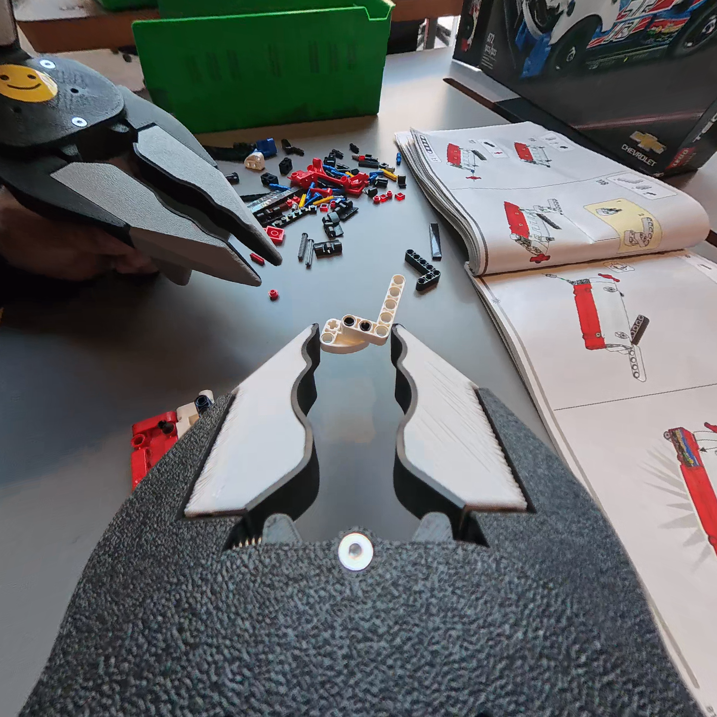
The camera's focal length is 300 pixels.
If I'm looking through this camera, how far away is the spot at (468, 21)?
Approximately 19.8 in.
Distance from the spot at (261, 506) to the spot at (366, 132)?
Approximately 18.6 in.
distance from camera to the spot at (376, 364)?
Approximately 8.2 in.
